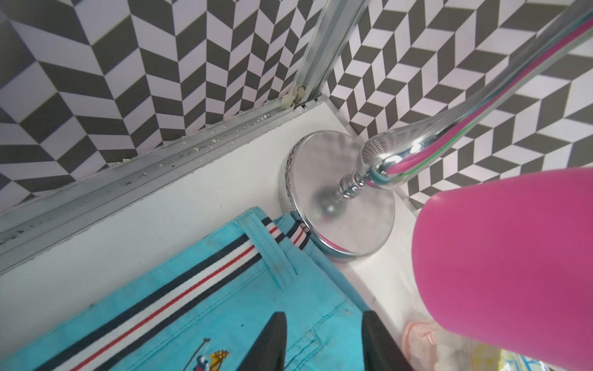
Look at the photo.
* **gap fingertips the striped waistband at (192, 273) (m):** 0.118
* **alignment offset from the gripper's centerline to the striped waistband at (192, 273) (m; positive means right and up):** (-0.093, -0.041)
